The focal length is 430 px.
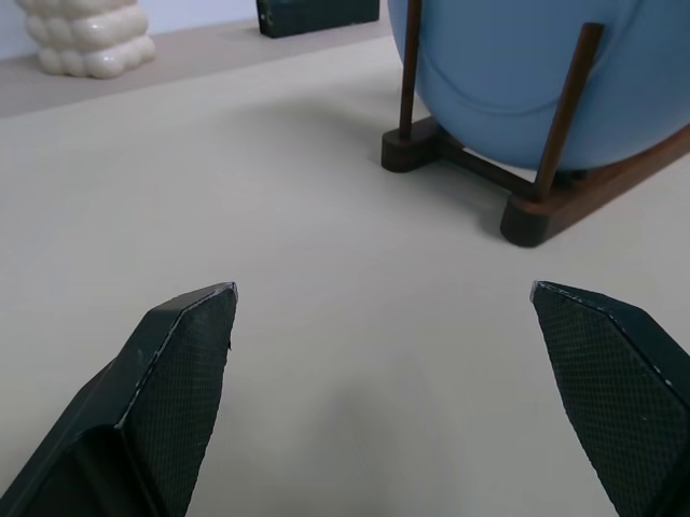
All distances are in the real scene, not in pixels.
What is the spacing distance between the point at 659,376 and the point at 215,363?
7.7cm

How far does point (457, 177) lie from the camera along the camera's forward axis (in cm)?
27.1

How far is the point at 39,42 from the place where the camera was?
44.1 cm

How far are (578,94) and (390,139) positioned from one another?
11.8 centimetres

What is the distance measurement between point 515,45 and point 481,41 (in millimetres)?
19

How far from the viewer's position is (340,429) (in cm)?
12.7

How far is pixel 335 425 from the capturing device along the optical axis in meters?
0.127

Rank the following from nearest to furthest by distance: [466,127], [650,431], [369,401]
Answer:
[650,431]
[369,401]
[466,127]

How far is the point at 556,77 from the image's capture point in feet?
0.582

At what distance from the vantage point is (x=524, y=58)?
185 millimetres

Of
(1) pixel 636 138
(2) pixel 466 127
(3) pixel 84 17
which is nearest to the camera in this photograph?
(1) pixel 636 138

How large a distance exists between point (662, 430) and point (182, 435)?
0.241ft

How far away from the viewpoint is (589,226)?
23.1cm

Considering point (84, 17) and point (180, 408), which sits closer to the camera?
point (180, 408)

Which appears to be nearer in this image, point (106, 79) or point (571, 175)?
point (571, 175)

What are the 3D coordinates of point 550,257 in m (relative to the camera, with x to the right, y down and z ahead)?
(0.102, -0.001, 0.211)

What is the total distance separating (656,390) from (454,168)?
0.233 m

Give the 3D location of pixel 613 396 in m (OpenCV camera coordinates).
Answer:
(0.045, 0.023, 0.071)

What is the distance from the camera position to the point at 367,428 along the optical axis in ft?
0.422

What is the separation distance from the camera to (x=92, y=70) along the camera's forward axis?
0.435 meters

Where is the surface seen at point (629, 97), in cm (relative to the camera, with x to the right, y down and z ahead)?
(11.2, -6.4, 16.7)

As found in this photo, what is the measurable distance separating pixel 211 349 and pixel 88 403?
29mm

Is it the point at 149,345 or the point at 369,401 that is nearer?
the point at 149,345
